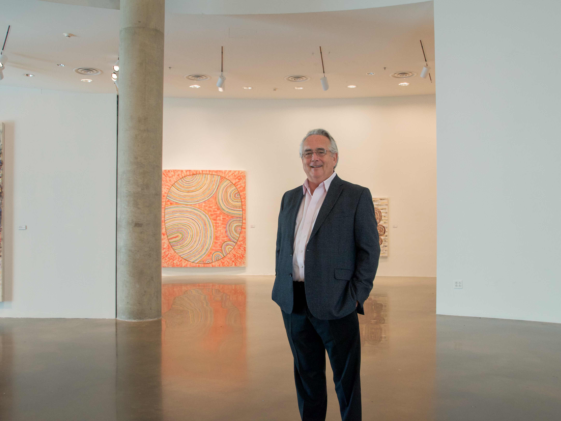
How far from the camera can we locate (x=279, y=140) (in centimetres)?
1233

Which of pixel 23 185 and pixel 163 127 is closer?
pixel 23 185

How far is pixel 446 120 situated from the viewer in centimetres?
720

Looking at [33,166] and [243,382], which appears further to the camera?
[33,166]

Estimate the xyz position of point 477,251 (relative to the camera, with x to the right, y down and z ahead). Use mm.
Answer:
(2748, 574, 6961)

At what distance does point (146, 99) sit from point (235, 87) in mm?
4963

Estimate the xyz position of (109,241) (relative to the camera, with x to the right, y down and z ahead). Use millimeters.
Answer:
(-2327, 422, 6762)

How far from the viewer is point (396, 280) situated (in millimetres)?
11141

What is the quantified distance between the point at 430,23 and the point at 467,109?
1.74m

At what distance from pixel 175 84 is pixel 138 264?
5728 mm

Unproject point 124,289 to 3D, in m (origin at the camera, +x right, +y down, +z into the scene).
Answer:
(-2.06, 1.04, 6.55)

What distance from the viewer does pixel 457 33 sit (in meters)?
7.20

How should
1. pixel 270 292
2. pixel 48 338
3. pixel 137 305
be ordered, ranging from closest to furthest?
pixel 48 338 → pixel 137 305 → pixel 270 292

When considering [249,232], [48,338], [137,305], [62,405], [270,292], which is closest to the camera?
[62,405]

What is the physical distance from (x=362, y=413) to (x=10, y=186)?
18.5 ft

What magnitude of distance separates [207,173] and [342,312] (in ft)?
33.0

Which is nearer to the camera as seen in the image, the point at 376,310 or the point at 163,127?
the point at 376,310

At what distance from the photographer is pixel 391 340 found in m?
5.47

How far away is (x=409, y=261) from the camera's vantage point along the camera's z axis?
11.8 m

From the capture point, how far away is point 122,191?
6586 millimetres

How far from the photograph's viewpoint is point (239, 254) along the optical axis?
39.5 ft

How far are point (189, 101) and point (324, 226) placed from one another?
410 inches

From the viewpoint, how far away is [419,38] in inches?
333
